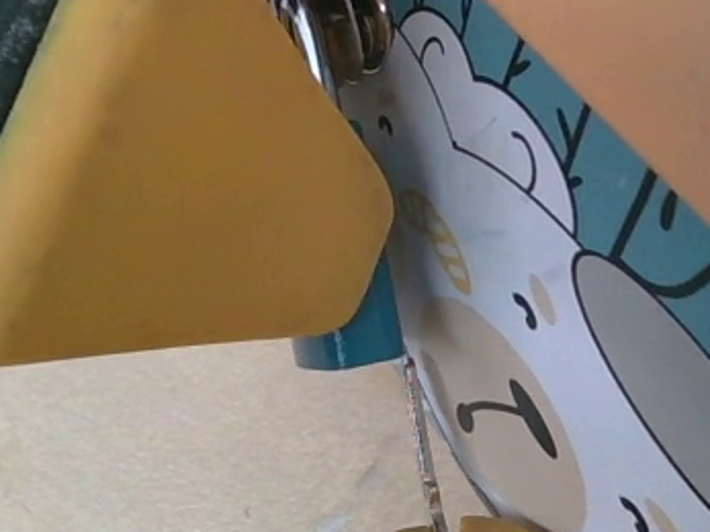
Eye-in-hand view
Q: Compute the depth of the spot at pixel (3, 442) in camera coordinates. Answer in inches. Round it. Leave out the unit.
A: 7
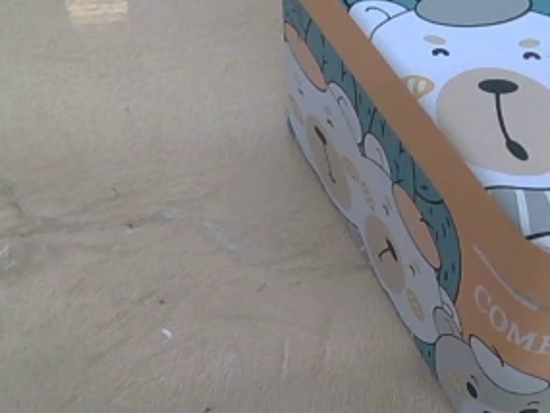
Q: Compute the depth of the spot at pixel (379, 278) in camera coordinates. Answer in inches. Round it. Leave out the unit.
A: 8
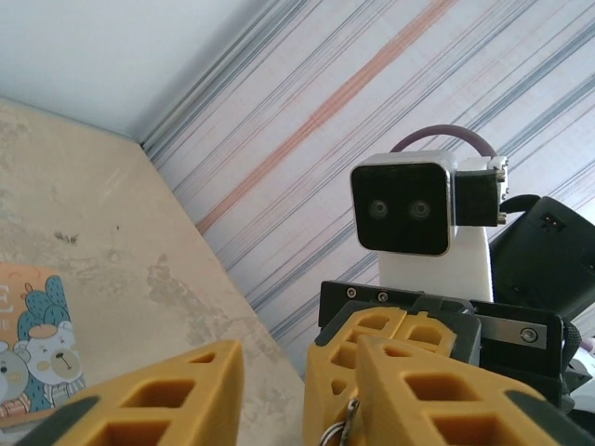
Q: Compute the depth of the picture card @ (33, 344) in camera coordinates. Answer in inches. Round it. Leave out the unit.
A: 11
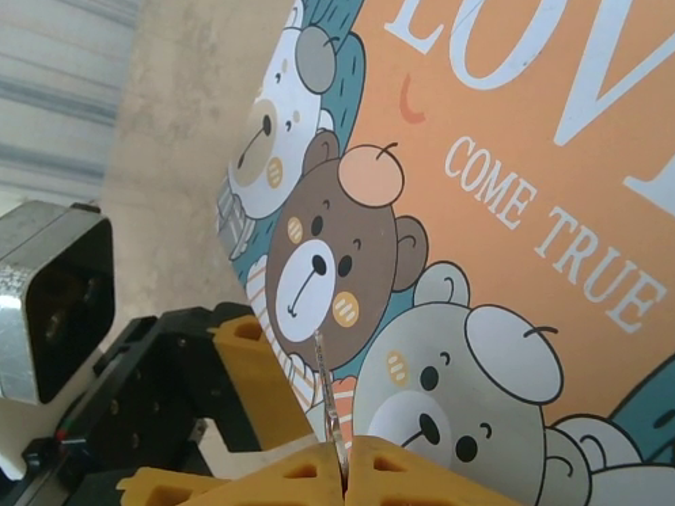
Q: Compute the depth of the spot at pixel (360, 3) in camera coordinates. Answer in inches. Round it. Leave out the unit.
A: 5
